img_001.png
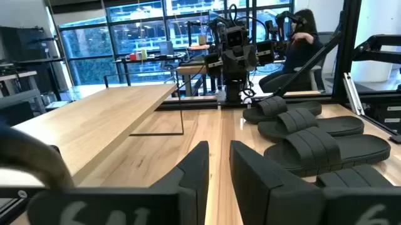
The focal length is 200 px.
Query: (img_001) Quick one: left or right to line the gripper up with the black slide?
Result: Right
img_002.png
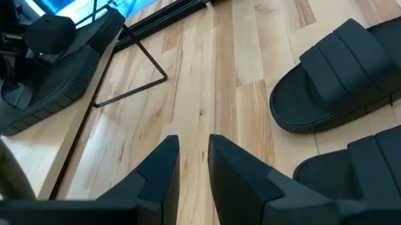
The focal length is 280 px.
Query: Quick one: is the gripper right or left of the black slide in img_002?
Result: Left
